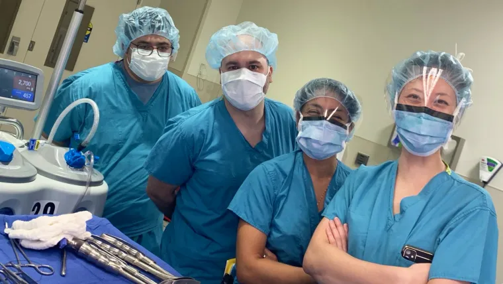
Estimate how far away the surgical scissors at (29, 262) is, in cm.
86.4
